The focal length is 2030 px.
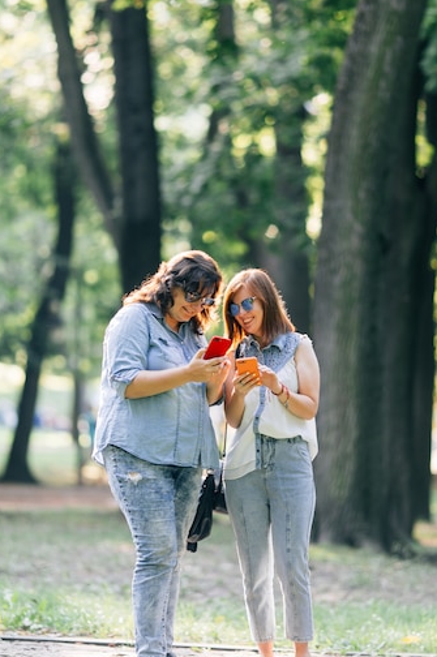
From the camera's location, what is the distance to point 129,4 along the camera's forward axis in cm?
2383

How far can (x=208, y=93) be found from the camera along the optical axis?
30.4m

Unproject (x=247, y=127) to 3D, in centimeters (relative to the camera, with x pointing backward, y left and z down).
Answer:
(-3102, -44, -308)

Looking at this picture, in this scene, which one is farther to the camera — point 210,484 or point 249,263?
point 249,263

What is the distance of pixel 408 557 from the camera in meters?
22.4

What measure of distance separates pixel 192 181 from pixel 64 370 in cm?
2553

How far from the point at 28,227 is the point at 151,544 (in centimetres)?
4263

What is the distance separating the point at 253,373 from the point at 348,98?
12.4 meters

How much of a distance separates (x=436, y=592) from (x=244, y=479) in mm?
8432

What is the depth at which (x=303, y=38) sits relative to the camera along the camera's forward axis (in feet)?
92.6

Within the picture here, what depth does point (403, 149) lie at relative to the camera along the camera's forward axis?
941 inches

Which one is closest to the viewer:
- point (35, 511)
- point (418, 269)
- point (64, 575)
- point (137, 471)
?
point (137, 471)

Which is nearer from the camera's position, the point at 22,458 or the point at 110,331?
the point at 110,331

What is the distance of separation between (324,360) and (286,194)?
10144 mm

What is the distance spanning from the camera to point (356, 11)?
21.4 m

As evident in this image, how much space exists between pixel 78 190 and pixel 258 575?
117 feet

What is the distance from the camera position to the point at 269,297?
33.0ft

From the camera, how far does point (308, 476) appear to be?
10056mm

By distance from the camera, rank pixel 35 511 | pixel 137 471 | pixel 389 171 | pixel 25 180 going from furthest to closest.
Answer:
1. pixel 25 180
2. pixel 35 511
3. pixel 389 171
4. pixel 137 471

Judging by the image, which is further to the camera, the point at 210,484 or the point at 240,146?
the point at 240,146

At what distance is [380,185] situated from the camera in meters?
21.5

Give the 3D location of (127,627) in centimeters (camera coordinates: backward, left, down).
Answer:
(-1255, 56, 185)

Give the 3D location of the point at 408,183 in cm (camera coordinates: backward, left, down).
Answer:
(-2493, -234, -178)
